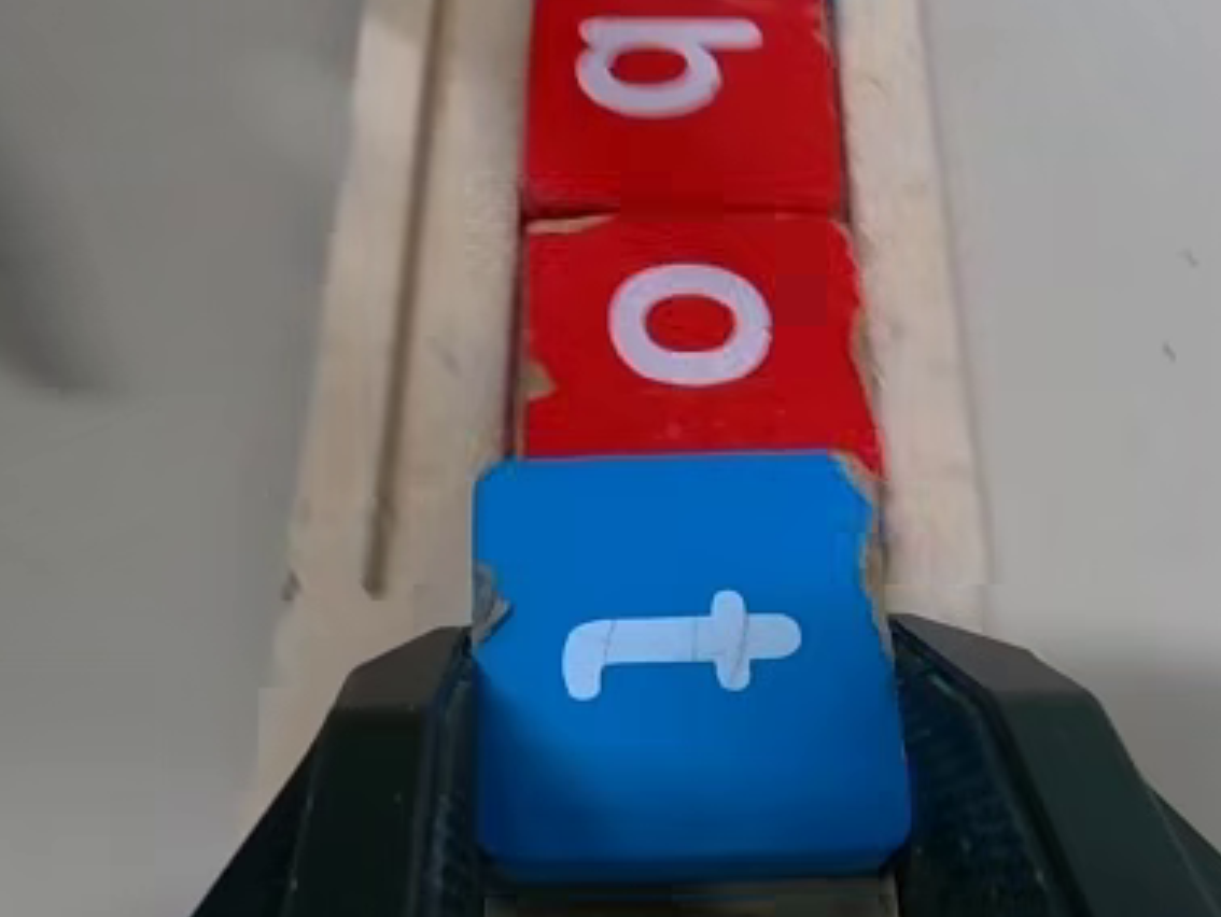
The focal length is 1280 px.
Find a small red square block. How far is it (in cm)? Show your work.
Pixel: (686, 98)
Edge pixels: (528, 100), (834, 100)
Size in pixels = 834 - 528 = 306 px
Actual size ~ 3.1 cm
Distance from the camera = focal length * actual size / size in pixels = 1280 * 3.1 / 306 = 13.0 cm
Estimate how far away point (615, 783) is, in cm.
8.5
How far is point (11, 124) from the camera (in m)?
0.14
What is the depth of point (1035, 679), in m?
0.08
